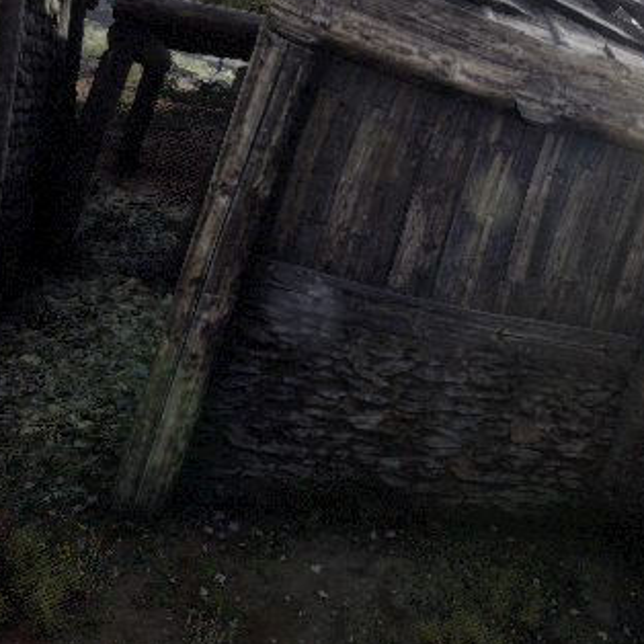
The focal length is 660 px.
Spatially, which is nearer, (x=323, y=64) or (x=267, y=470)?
(x=323, y=64)

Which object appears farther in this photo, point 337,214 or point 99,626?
point 337,214

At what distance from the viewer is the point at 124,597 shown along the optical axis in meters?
5.80

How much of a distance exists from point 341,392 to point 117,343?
3781 mm

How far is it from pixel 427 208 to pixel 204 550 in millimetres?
3721

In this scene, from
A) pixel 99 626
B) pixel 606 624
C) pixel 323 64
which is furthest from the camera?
pixel 606 624

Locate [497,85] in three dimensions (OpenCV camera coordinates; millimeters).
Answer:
(1733, -2353, 6093)

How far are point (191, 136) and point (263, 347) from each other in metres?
13.8

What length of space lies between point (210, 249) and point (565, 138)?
12.3 feet

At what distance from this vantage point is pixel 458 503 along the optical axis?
7.42 meters

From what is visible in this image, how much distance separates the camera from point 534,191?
6.51m

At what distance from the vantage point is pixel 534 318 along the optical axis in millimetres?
6935

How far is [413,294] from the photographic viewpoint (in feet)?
21.8

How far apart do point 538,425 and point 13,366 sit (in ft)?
20.0

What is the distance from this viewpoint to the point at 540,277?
6835 millimetres

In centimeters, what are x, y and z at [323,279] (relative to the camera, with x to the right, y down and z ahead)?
(4, -44, 648)

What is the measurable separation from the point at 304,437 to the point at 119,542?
1.85m

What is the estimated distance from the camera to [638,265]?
696 centimetres

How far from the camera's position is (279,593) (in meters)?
6.14

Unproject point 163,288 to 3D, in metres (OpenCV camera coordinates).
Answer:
(-2.48, -0.61, 10.97)

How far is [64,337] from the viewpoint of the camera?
29.7ft

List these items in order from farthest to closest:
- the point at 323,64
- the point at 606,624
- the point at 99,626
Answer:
the point at 606,624, the point at 323,64, the point at 99,626
